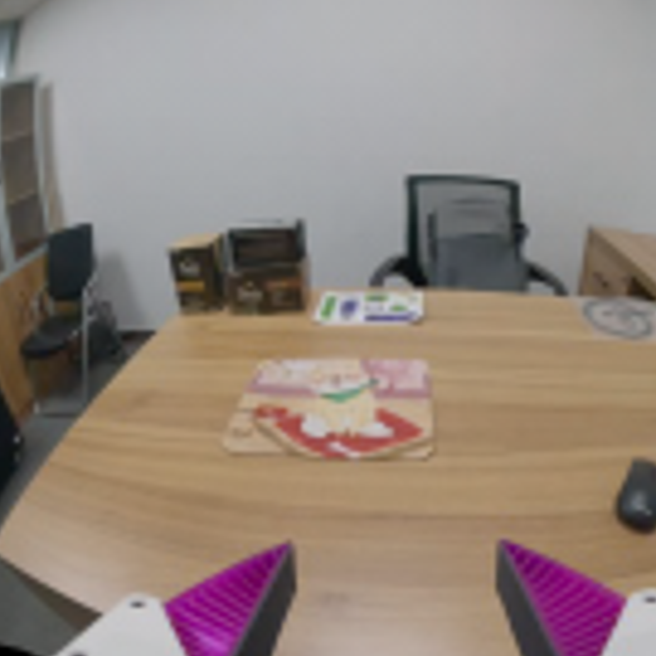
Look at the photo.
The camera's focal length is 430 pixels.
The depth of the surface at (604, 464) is 0.40 m.
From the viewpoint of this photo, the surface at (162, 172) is 2.00 m away.
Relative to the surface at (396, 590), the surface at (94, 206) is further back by 1.83 m.
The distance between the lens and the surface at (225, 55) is 1.66 m.
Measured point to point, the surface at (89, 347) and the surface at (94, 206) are 0.85 m apart.
